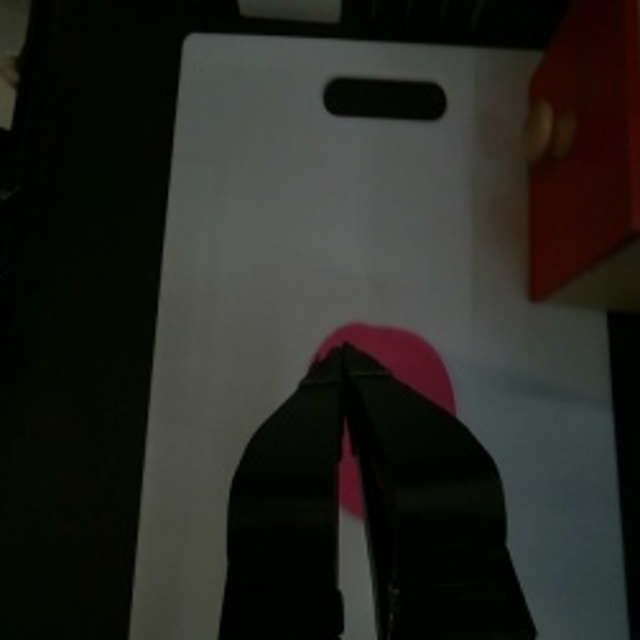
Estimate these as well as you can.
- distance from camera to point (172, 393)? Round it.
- 23 centimeters
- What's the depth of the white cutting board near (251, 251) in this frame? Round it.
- 24 centimeters
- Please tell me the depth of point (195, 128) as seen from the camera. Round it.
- 25 centimeters
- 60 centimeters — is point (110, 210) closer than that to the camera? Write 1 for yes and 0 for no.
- 1
